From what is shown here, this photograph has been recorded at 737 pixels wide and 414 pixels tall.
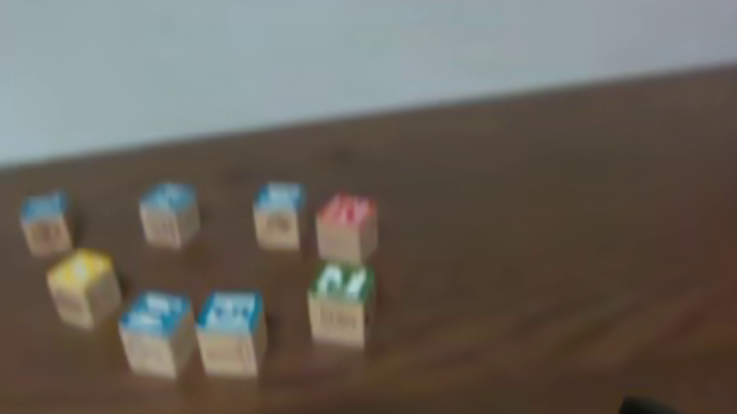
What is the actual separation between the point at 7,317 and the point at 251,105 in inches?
12.09

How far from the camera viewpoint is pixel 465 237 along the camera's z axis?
445 mm

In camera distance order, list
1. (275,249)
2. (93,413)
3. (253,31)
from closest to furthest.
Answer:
(93,413)
(275,249)
(253,31)

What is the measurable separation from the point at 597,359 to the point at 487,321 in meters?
0.057

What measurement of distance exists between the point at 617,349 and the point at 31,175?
48.4 cm

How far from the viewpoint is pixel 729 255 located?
421mm

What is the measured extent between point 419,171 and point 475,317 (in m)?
0.181

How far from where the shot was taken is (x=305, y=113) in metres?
0.625

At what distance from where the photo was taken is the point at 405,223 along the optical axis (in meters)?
0.462

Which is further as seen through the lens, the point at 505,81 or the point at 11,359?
the point at 505,81

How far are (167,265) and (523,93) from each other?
15.64 inches

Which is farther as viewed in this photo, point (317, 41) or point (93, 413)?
point (317, 41)

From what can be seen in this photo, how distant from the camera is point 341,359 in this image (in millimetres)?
344

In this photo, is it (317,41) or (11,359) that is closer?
(11,359)

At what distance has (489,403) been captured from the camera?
318 mm

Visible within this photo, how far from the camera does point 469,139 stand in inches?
22.72

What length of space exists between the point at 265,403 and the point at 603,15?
509 millimetres

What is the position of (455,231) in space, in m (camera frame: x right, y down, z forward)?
(0.056, 0.017, 0.450)

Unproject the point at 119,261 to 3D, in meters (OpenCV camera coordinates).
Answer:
(-0.172, 0.037, 0.427)

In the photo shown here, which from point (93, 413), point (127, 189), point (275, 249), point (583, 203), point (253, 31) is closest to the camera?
point (93, 413)

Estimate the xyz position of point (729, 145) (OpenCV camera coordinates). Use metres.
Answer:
(0.273, -0.047, 0.549)

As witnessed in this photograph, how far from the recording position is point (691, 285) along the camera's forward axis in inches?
15.61

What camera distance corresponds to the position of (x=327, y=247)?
41.8 cm
